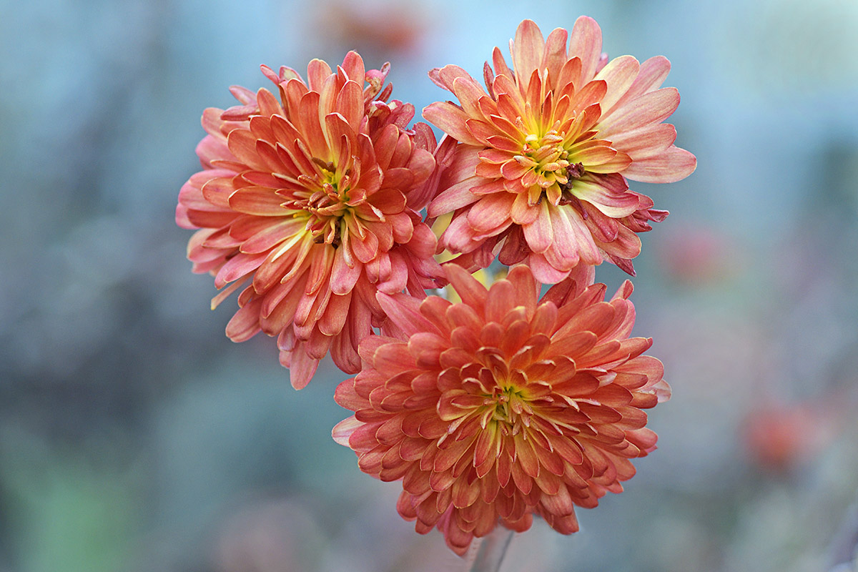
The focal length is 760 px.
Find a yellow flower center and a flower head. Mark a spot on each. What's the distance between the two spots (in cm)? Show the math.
Yellow flower center: at (327, 203), depth ≈ 12.4 cm
Flower head: at (312, 209), depth ≈ 12.4 cm
Difference across the image ≈ 0.3 cm
Depth difference = 12.4 - 12.4 = 0.0 cm
Total distance = √(difference across the image² + depth difference²) = √(0.3² + 0.0²) = 0.3 cm
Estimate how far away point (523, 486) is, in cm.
12.1
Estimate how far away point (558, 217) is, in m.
0.118
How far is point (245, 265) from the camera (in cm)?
12.7
